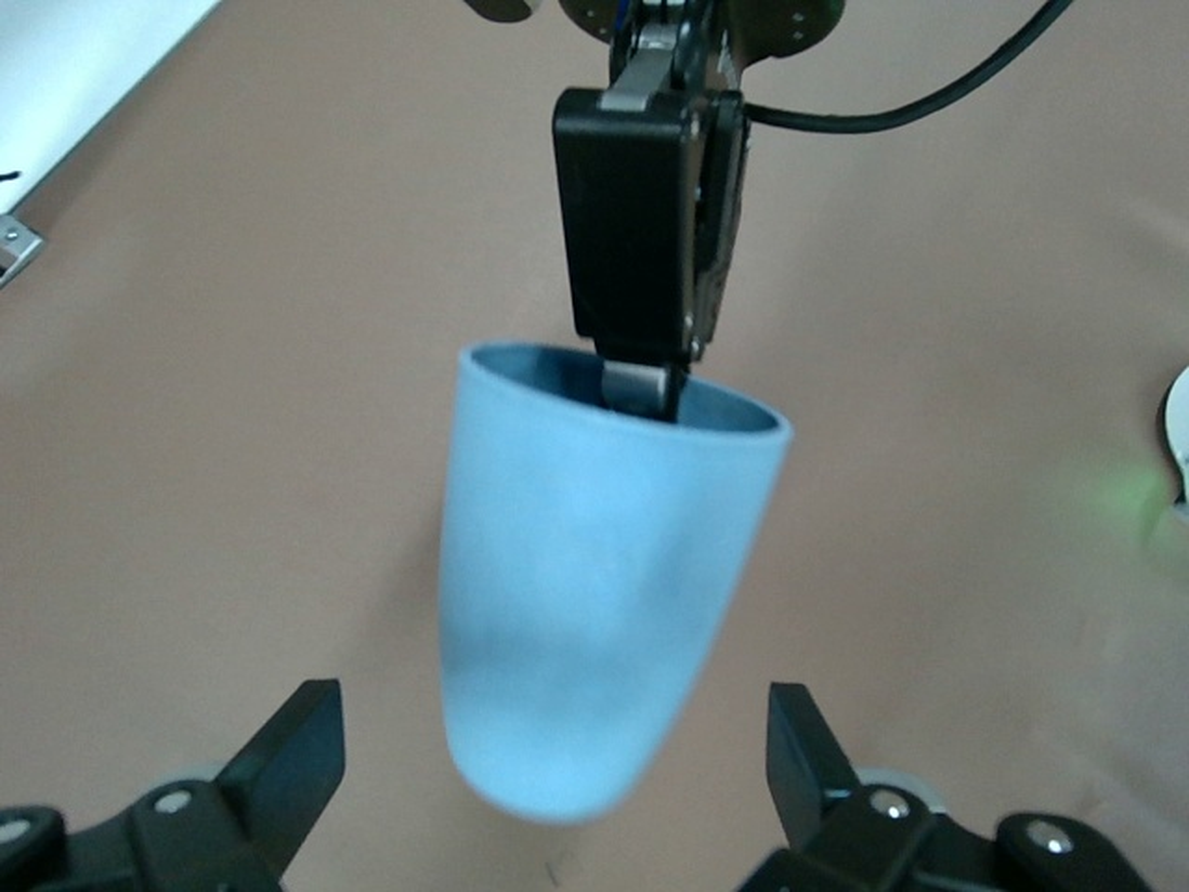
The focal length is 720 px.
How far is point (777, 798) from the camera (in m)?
0.143
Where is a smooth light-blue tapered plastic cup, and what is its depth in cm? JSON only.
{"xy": [601, 528], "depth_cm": 26.7}
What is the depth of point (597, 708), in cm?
29.6
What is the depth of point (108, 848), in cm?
10.0
